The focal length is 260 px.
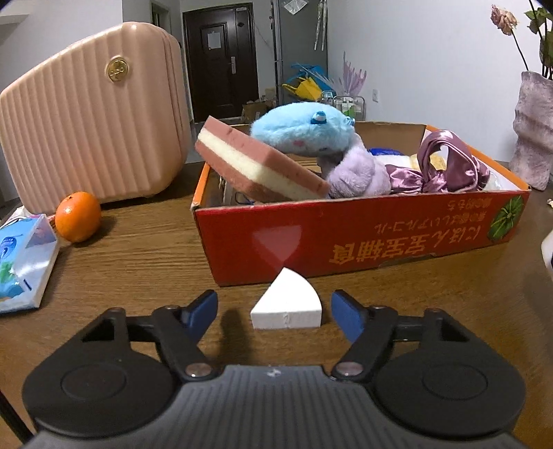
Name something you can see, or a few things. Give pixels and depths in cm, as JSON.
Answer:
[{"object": "pink suitcase", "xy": [93, 114], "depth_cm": 22.8}, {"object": "blue plush", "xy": [304, 130], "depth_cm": 18.3}, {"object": "pink layered sponge", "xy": [256, 162], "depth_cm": 14.6}, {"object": "white wedge sponge", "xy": [286, 303], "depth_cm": 15.6}, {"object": "red cardboard box", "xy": [363, 238], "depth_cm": 17.7}, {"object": "lilac plush", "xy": [356, 171], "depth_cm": 19.6}]

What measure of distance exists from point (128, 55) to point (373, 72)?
5.733ft

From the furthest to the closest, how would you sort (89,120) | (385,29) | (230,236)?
(385,29) → (89,120) → (230,236)

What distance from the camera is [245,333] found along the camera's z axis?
0.161 m

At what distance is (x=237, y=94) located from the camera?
4.071 metres

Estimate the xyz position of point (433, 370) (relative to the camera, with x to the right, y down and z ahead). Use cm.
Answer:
(4.2, 3.6, 5.1)

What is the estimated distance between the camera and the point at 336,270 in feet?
0.639

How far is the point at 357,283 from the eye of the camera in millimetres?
191

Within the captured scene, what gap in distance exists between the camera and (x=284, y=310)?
0.498 feet

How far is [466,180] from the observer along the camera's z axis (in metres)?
0.158

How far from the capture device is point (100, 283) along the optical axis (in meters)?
0.199

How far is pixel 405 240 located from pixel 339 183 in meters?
0.071

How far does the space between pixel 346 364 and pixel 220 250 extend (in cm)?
12.4

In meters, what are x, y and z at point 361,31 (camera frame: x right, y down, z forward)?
(0.643, -1.488, 1.418)

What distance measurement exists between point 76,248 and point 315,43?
2.920 metres

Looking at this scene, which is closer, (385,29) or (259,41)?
(385,29)

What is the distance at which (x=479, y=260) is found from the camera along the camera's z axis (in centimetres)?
19.5

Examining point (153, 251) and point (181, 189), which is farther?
point (181, 189)
